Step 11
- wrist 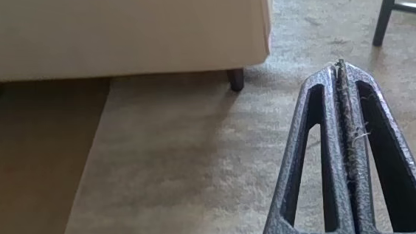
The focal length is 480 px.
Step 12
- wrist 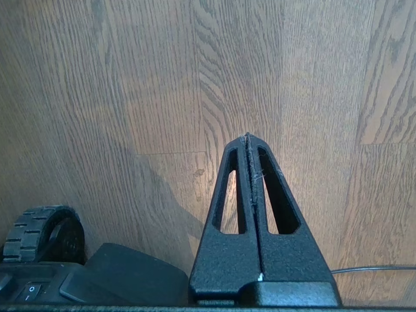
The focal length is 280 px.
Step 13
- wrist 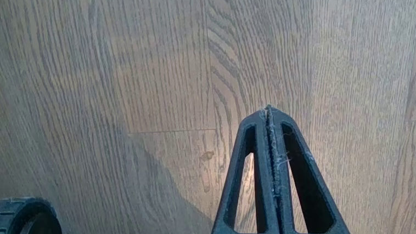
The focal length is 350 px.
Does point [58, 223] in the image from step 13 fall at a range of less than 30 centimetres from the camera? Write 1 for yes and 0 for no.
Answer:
0
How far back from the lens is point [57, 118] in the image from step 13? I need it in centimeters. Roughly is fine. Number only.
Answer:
50
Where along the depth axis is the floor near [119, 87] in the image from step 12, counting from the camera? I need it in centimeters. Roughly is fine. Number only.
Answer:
45
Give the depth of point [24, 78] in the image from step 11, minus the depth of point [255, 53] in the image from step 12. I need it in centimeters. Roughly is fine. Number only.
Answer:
77
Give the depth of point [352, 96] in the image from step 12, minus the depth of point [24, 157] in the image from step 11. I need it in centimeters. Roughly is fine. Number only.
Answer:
-82
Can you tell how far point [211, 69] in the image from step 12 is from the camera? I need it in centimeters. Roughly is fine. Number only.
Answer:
42
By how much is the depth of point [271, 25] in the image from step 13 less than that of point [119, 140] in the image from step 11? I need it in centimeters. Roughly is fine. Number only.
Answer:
78
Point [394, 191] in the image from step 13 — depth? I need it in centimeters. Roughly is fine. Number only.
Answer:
48
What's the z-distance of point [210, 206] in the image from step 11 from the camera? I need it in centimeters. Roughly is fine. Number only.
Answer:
103
